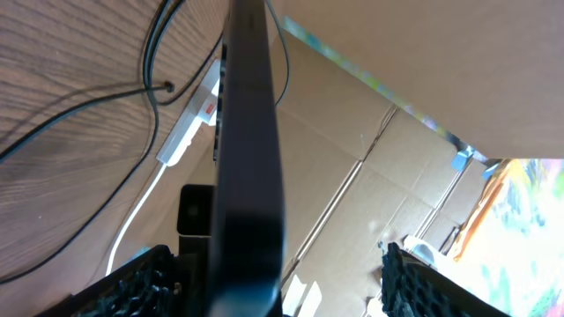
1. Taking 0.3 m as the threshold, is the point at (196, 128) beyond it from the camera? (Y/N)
Y
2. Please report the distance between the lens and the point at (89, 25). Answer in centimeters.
20.0 cm
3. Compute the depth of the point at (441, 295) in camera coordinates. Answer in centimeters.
7.0 cm
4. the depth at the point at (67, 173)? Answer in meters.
0.277 m
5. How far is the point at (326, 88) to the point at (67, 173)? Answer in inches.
30.3 in
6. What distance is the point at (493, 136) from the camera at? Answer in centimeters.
75.1 cm
